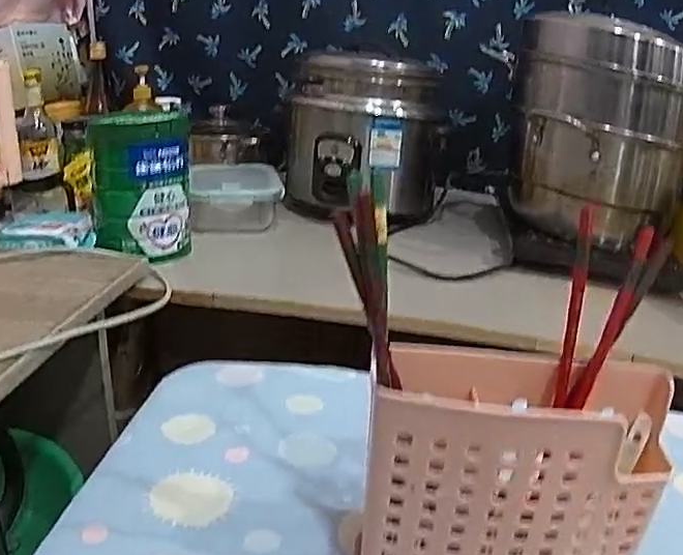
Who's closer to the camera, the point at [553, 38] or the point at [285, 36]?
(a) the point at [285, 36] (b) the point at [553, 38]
(b) the point at [553, 38]
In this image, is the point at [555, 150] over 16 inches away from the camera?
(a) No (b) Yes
(b) Yes
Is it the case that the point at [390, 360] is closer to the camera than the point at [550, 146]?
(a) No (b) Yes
(b) Yes
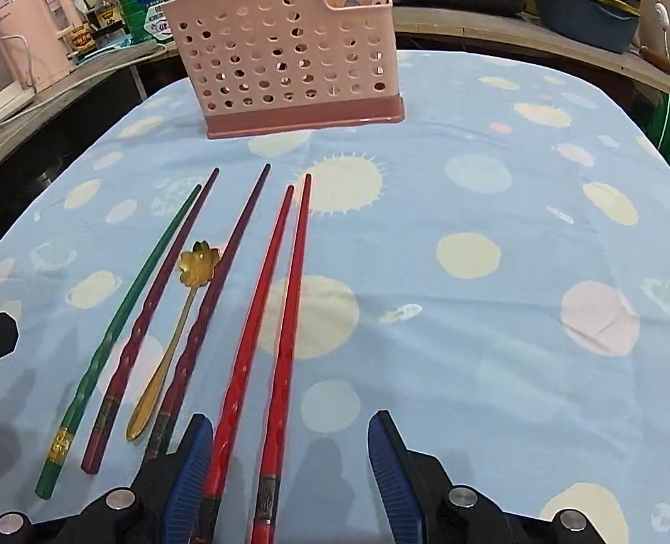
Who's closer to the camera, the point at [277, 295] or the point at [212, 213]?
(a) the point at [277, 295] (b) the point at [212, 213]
(a) the point at [277, 295]
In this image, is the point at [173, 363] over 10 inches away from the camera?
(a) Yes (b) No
(b) No
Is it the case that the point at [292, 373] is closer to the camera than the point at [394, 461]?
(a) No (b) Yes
(a) No
